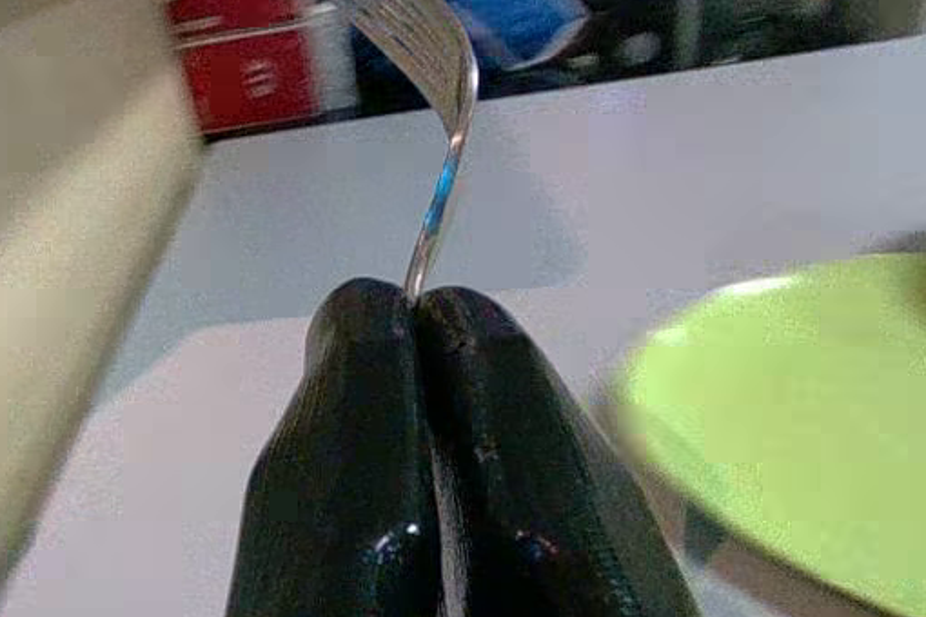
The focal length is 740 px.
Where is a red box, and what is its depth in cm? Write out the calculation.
Position in the image: (249, 78)
Edges: (190, 88), (310, 70)
Span in pixels = √((310 - 190)² + (88 - 70)²) = 121 px
Actual span ≈ 13.7 cm
Depth = focal length · actual span / span in pixels = 740 · 13.7 / 121 = 83.8 cm
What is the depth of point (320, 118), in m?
0.838
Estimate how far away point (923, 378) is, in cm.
30.0
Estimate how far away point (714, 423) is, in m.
0.293
